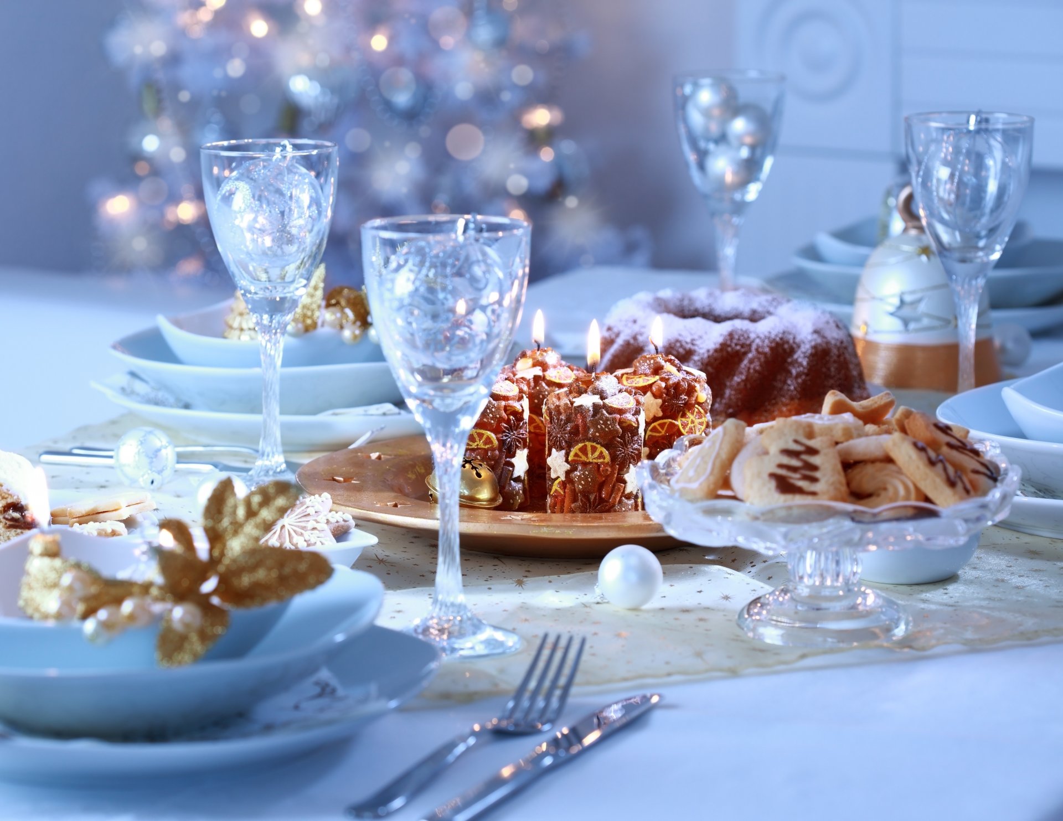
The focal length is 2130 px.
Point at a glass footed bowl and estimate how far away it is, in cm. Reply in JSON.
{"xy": [823, 548], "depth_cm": 98.4}
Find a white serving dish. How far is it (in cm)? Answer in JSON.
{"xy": [253, 422], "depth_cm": 132.5}
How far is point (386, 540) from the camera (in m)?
1.16
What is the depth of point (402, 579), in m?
1.10
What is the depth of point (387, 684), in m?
0.91
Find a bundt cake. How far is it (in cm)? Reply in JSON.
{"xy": [742, 348], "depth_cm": 134.7}
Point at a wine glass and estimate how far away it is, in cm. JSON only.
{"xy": [448, 365], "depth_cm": 97.1}
